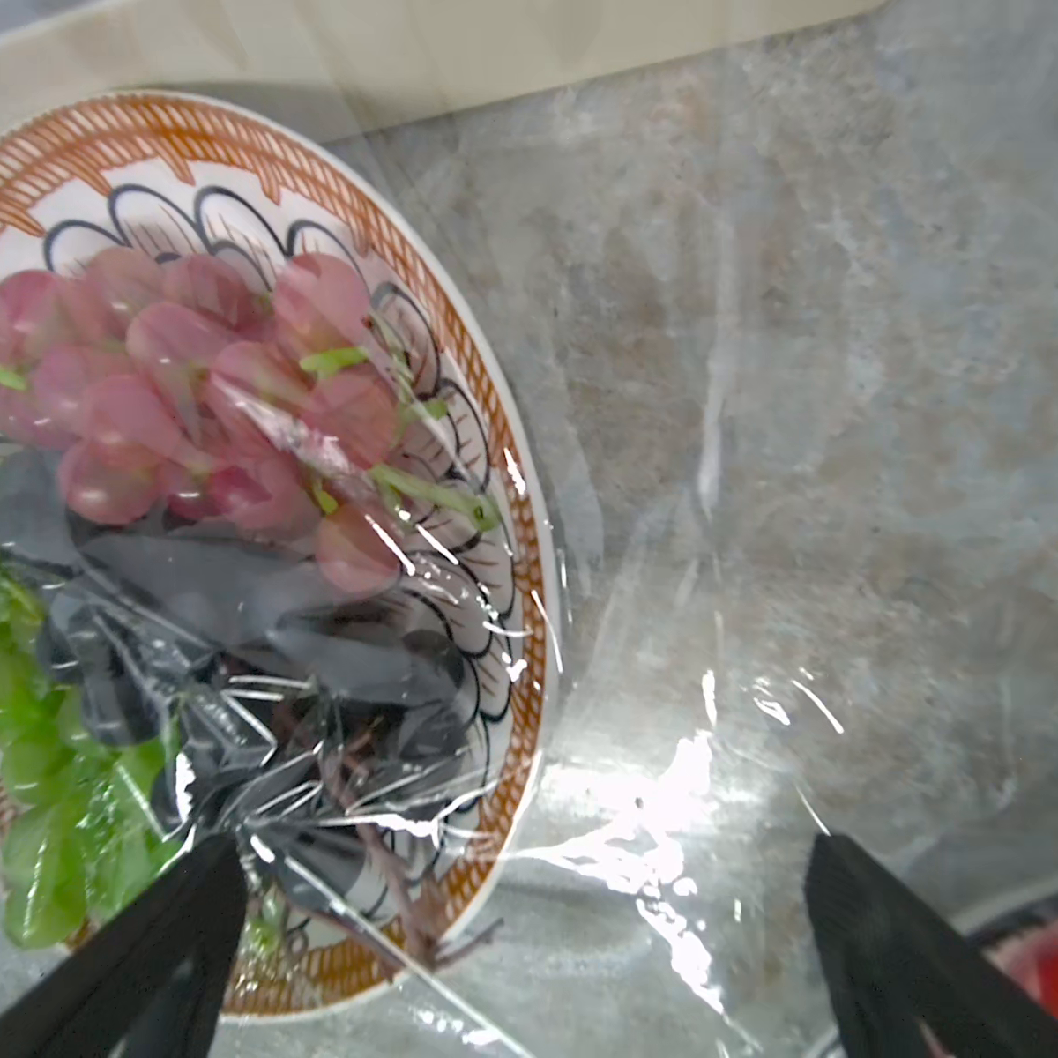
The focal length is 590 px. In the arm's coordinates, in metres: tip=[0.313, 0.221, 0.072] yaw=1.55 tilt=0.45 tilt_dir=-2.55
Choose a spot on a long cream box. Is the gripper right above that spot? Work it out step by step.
Long cream box: pixel (340, 68)
Spot straight below the gripper: (604, 718)
Offset right in the picture ≈ -0.070 m
Offset up in the picture ≈ 0.156 m
Picture right, in the arm's axes = (cos(yaw), sin(yaw)) = (cos(1.55), sin(1.55)) = (0.021, 1.000)
Picture up, in the arm's axes = (-sin(yaw), cos(yaw)) = (-1.000, 0.021)
Move = offset right × picture right + offset up × picture up = -0.070 × (0.021, 1.000) + 0.156 × (-1.000, 0.021) = (-0.157, -0.067) m
Target = tip + move = (0.313, 0.221) + (-0.157, -0.067) = (0.156, 0.154) m
Length of the move = √((-0.157)² + (-0.067)²) = 0.171 m
Lined up (within 0.02 m)? 0.171 ≥ 0.02, so no
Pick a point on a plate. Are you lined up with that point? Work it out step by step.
Plate: pixel (170, 174)
Spot straight below the gripper: (604, 718)
Offset right in the picture ≈ -0.102 m
Offset up in the picture ≈ 0.124 m
Picture right, in the arm's axes = (cos(yaw), sin(yaw)) = (cos(1.55), sin(1.55)) = (0.021, 1.000)
Picture up, in the arm's axes = (-sin(yaw), cos(yaw)) = (-1.000, 0.021)
Move = offset right × picture right + offset up × picture up = -0.102 × (0.021, 1.000) + 0.124 × (-1.000, 0.021) = (-0.126, -0.099) m
Target = tip + move = (0.313, 0.221) + (-0.126, -0.099) = (0.187, 0.122) m
Length of the move = √((-0.126)² + (-0.099)²) = 0.160 m
Lined up (within 0.02 m)? 0.160 ≥ 0.02, so no
